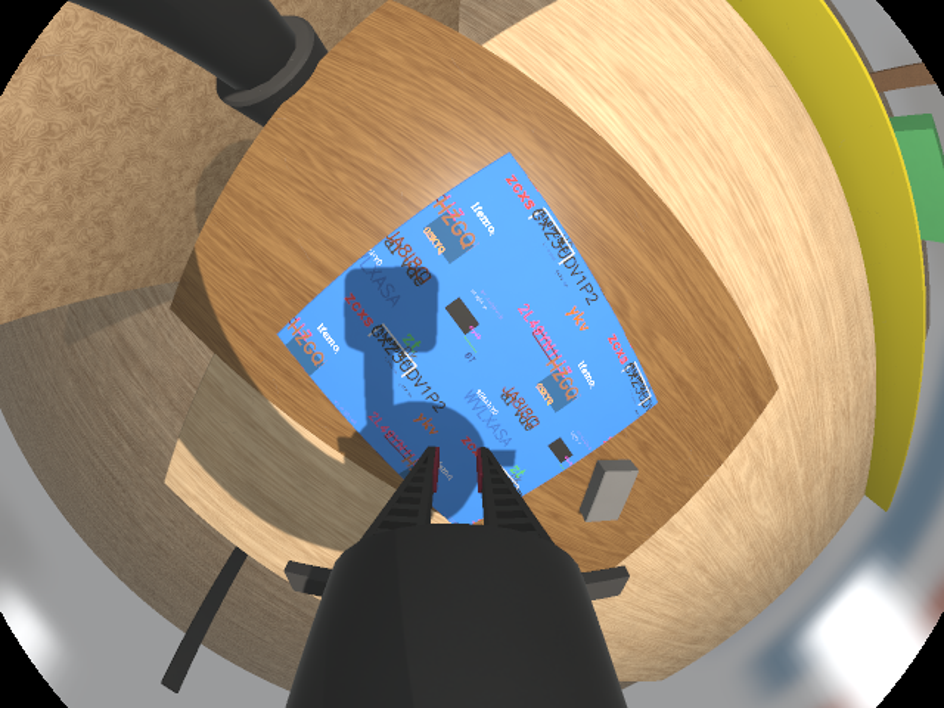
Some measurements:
[request] State the distance between the gripper fingertips and the box at column 474, row 342. (Unit: m) Answer in JSON.
[reply] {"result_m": 0.075}
[request] State the up/down offset of the block at column 608, row 490 from the gripper's pointing line in the gripper frame. (Unit: m) Answer in JSON. Use signs: + is down.
[reply] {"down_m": 0.086}
[request] Out of the point at column 444, row 339 and the point at column 581, row 208, which is closer to the end effector? Answer in JSON.
[reply] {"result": "point at column 444, row 339"}
[request] Distance of the point at column 481, row 370 from the gripper fingertips? (Unit: m) Answer in JSON.
[reply] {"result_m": 0.066}
[request] How far does the arm still need to advance before the fingertips are even with the block at column 608, row 490? (Unit: m) Answer in JSON.
[reply] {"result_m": 0.064}
[request] Please say whether the block at column 608, row 490 lies to the right of the robot's hand. Answer in JSON.
[reply] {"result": true}
